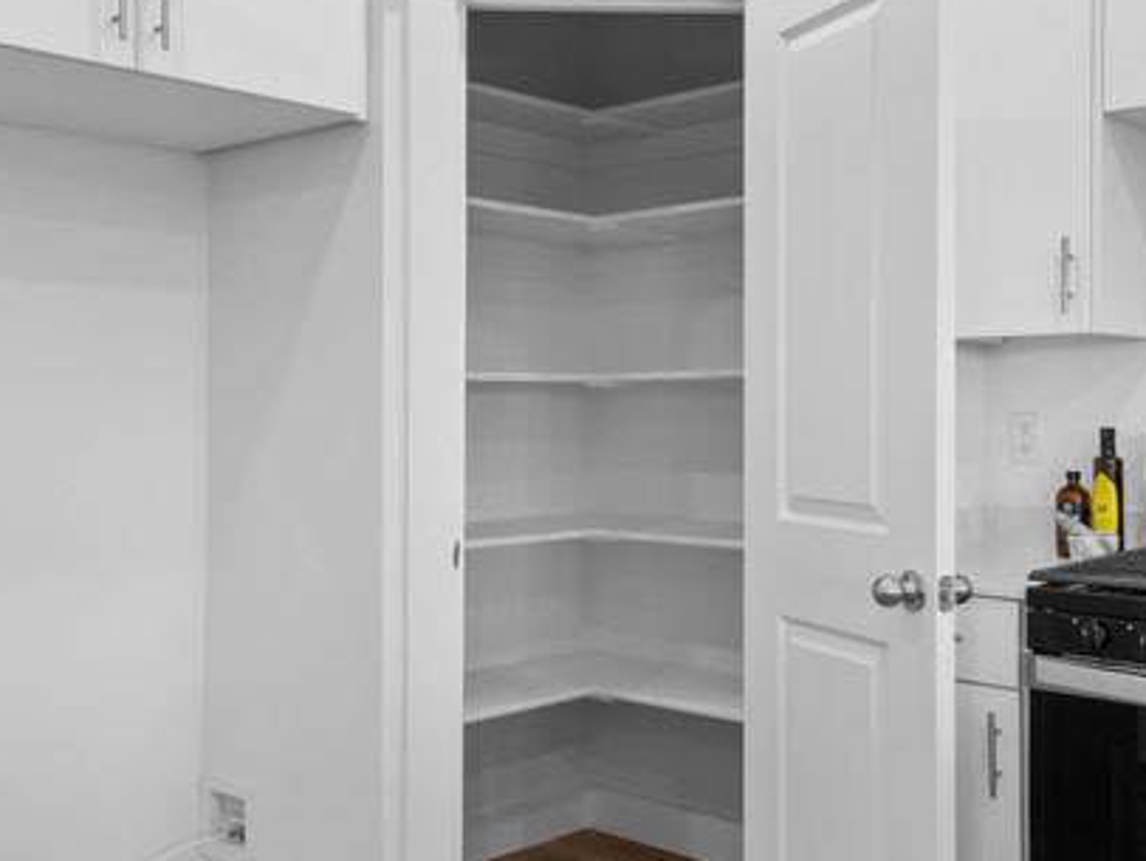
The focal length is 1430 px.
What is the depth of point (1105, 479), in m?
2.939
